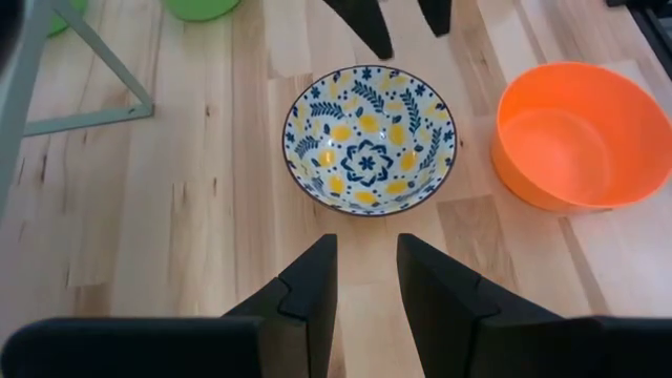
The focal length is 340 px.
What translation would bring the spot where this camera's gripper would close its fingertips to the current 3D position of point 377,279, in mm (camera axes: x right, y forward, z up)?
(19, 147, -47)

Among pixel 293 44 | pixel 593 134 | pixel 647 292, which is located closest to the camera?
pixel 647 292

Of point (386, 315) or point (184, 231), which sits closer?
point (386, 315)

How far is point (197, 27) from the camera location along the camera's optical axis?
36.0 centimetres

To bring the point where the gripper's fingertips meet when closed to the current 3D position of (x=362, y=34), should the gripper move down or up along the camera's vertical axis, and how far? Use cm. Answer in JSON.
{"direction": "up", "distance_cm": 11.2}

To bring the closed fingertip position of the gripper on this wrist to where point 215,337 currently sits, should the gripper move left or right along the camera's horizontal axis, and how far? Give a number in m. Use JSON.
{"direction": "left", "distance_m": 0.023}

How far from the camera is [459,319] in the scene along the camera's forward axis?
6.5 cm

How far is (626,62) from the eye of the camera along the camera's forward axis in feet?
1.023

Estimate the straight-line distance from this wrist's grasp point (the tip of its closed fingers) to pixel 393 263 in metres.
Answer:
0.158

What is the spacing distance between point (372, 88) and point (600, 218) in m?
0.205

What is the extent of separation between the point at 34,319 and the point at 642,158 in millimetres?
476

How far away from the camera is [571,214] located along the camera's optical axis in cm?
26.5

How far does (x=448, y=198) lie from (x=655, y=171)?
0.139 m

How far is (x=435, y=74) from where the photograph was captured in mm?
320

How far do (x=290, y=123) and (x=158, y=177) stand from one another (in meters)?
0.139

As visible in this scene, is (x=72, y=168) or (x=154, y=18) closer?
(x=72, y=168)

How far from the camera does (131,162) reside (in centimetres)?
30.6

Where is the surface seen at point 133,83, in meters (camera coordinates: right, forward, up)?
(-0.177, 0.291, 0.094)

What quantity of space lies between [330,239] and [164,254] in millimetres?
223

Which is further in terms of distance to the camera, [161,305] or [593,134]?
[593,134]

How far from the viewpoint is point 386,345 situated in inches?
9.42

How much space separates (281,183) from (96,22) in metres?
0.296

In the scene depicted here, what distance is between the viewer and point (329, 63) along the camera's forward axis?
1.089ft

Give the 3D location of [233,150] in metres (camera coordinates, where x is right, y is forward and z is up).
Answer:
(-0.094, 0.304, 0.037)

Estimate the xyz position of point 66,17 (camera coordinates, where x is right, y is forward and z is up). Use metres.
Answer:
(-0.178, 0.221, 0.115)

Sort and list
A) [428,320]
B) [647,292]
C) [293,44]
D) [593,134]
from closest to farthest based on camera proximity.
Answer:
1. [428,320]
2. [647,292]
3. [593,134]
4. [293,44]

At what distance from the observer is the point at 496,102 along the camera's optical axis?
12.04 inches
